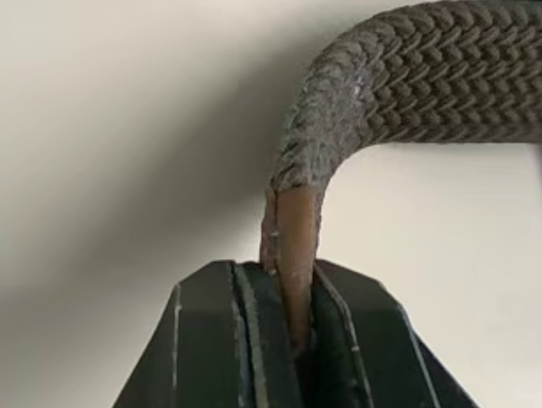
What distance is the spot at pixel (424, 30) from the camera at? 13.0 cm.
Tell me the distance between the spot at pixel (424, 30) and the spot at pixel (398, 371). 8.0 cm.
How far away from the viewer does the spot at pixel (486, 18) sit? 13.7 cm.
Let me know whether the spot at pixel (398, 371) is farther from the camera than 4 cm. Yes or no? Yes.
